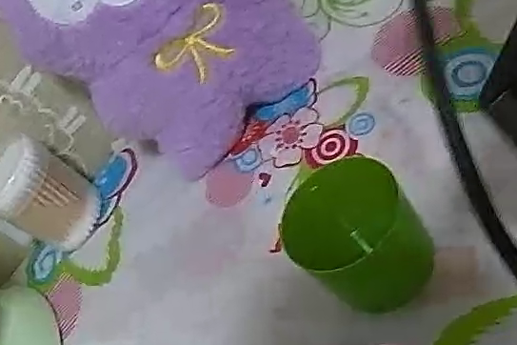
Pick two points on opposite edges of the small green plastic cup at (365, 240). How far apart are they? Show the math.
Real size ≈ 6.8 cm
Edge pixels: (304, 179), (418, 293)
Size in pixels = sqrt((418 - 304)^2 + (293 - 179)^2) = 161 px
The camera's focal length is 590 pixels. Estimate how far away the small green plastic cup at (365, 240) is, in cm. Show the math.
Depth = focal length * real size / size in pixels = 590 * 6.8 / 161 = 24.9 cm
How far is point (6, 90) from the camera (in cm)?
34.5
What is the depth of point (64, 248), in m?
0.387
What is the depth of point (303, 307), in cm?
27.6
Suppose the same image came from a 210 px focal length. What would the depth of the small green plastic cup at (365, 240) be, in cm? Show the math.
Depth = focal length * real size / size in pixels = 210 * 6.8 / 161 = 8.9 cm
